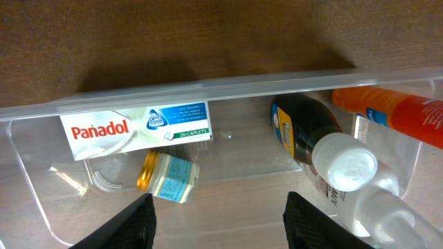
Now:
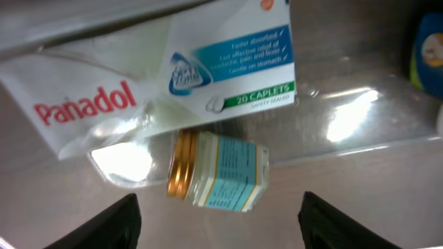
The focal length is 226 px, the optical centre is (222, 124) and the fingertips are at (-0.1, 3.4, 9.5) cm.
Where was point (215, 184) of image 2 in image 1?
[165, 181]
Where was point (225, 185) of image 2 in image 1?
[170, 182]
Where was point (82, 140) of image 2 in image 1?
[92, 149]
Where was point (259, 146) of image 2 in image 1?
[194, 164]
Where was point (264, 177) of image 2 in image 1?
[194, 182]
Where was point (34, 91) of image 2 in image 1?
[75, 120]
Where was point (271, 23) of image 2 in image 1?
[196, 101]
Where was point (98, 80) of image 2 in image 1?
[111, 118]
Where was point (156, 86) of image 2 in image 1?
[140, 124]
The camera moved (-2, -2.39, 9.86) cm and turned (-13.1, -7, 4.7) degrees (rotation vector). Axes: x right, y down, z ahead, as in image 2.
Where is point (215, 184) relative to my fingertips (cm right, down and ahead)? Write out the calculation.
Same point in image 1: (165, 181)
Lens distortion: small
With the camera's turn undone = (165, 181) rotated by (13.1, 7, -4.7) degrees = (198, 131)
Shift in y = 131 - 184 = -53 px
Pixels from centre = 131 - 124 = 7 px
Depth = (focal length × move down - pixels from centre × move ahead) / shift = (226 × (-2.39) - 7 × 9.86) / (-53) = (-540.14 - 69.02) / (-53) = -609.16 / (-53) = 11.5 cm
Right of the camera = (x - centre x) × depth / focal length = (215 - 222) × 11.5 / 226 = -0.4 cm
Down from the camera = (y - centre y) × depth / focal length = (184 - 124) × 11.5 / 226 = 3.1 cm
Offset = (right, down, depth) - fingertips = (-0.4, 3.1, 11.5) - (-0.1, 3.4, 9.5) = (-0.3, -0.3, 2.0) cm
Would closing now pinch that exact spot? no
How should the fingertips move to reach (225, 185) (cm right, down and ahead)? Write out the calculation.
Same point in image 1: (170, 182)
Lens distortion: small
With the camera's turn undone = (170, 182) rotated by (13.1, 7, -4.7) degrees = (202, 131)
Shift in y = 131 - 185 = -54 px
Pixels from centre = 131 - 124 = 7 px
Depth = (focal length × move down - pixels from centre × move ahead) / shift = (226 × (-2.39) - 7 × 9.86) / (-54) = (-540.14 - 69.02) / (-54) = -609.16 / (-54) = 11.3 cm
Right of the camera = (x - centre x) × depth / focal length = (225 - 222) × 11.3 / 226 = 0.2 cm
Down from the camera = (y - centre y) × depth / focal length = (185 - 124) × 11.3 / 226 = 3.1 cm
Offset = (right, down, depth) - fingertips = (0.2, 3.1, 11.3) - (-0.1, 3.4, 9.5) = (0.3, -0.3, 1.8) cm
Would closing now pinch that exact spot? no
